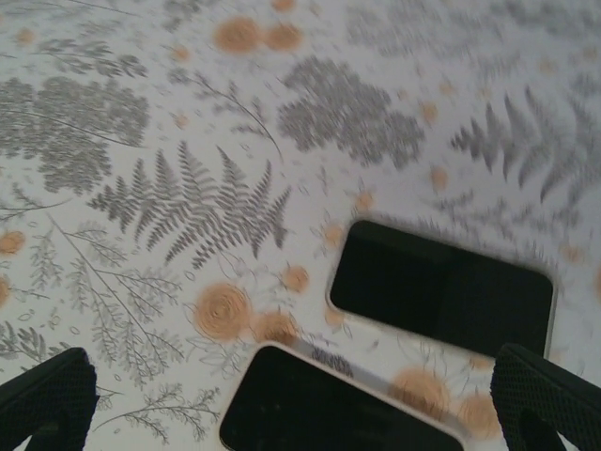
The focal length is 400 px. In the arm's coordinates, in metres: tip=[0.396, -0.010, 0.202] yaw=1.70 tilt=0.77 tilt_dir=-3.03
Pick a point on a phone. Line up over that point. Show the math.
Phone: at (446, 293)
Going straight down, the gripper lands at: (296, 369)
Error right in the picture ≈ 0.105 m
Error up in the picture ≈ 0.050 m
Picture right, in the arm's axes = (cos(yaw), sin(yaw)) = (cos(1.70), sin(1.70)) = (-0.129, 0.992)
Picture up, in the arm's axes = (-sin(yaw), cos(yaw)) = (-0.992, -0.129)
Move = error right × picture right + error up × picture up = 0.105 × (-0.129, 0.992) + 0.050 × (-0.992, -0.129) = (-0.063, 0.098) m
New position = tip + move = (0.396, -0.010) + (-0.063, 0.098) = (0.333, 0.088) m
Length of the move = √((-0.063)² + 0.098²) = 0.117 m
Lined up before the move (within 0.02 m)? 0.117 ≥ 0.02, so no
